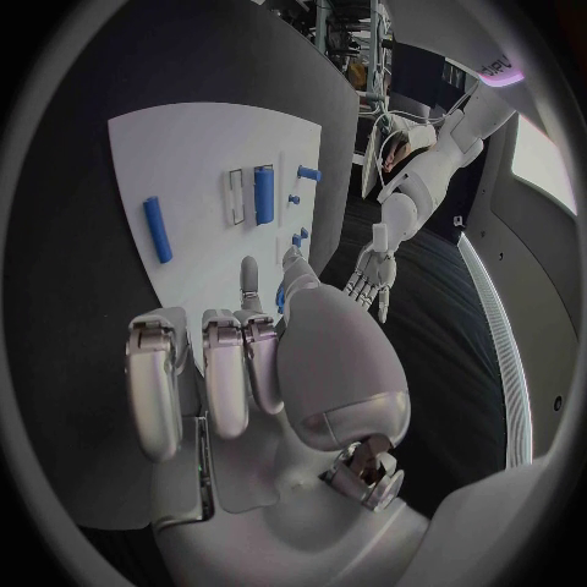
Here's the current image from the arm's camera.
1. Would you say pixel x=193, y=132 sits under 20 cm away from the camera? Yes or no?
Yes.
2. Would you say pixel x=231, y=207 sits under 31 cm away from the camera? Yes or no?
Yes.
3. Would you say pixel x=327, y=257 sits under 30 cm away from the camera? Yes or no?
No.
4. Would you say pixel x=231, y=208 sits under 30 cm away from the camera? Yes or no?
Yes.
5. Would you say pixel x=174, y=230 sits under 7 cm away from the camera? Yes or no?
No.
